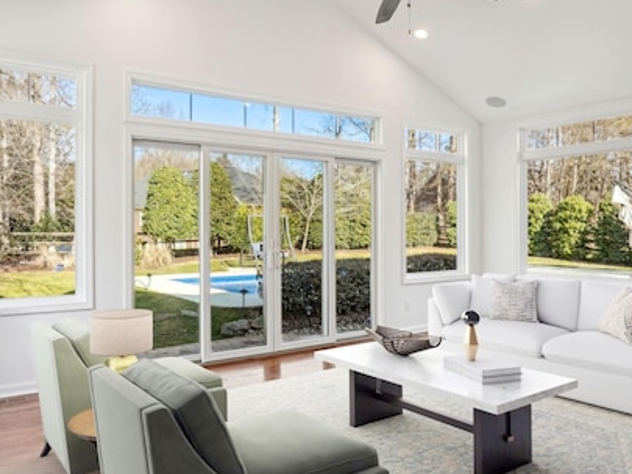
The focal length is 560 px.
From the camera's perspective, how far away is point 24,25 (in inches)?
170

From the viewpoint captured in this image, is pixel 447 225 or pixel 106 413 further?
pixel 447 225

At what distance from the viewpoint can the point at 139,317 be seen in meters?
2.63

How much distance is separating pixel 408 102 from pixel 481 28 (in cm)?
132

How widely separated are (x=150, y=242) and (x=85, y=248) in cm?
63

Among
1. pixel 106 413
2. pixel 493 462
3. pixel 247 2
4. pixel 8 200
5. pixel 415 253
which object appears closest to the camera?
pixel 106 413

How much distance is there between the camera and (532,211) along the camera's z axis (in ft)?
24.2

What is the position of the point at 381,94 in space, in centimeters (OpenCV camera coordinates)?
(77, -171, 676)

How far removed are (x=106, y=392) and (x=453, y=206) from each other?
251 inches

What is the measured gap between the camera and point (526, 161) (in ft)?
24.3

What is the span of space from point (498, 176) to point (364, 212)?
2106mm

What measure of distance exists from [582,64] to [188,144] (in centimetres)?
415

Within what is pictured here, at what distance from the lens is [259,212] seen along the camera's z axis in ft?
19.1

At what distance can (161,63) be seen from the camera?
5047 mm

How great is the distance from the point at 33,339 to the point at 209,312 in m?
2.48

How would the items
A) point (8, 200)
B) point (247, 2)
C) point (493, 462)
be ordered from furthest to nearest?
1. point (247, 2)
2. point (8, 200)
3. point (493, 462)

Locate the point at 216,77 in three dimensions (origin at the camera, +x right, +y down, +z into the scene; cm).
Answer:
(-98, -156, 538)

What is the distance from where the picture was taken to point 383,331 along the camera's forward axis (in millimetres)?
3932

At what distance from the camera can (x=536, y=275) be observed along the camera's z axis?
7.28 m

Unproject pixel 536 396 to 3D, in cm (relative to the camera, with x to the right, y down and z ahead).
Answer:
(113, 83, 300)

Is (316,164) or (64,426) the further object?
(316,164)

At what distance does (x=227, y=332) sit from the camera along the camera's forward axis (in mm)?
5625

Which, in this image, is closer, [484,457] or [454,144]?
[484,457]
